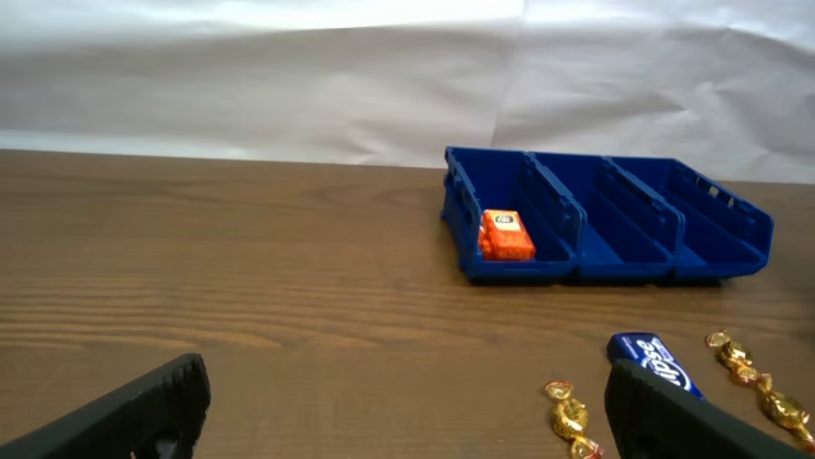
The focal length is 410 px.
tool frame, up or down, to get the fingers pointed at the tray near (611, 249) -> To aim directly at the tray near (611, 249), the end effector must shift, in its own frame, down.
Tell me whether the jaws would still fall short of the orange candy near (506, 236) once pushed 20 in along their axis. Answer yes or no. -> No
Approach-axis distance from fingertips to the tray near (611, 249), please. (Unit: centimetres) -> Around 35 cm to go.
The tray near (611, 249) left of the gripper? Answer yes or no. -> No
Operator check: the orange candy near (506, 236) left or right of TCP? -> Right, no doubt.
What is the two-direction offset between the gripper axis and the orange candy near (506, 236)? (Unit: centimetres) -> It's 8 cm to the right and 11 cm down in the gripper's frame.
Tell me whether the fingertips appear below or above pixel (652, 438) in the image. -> The fingertips appear above pixel (652, 438) in the image.
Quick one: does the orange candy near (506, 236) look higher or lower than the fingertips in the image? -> The orange candy near (506, 236) is higher in the image.
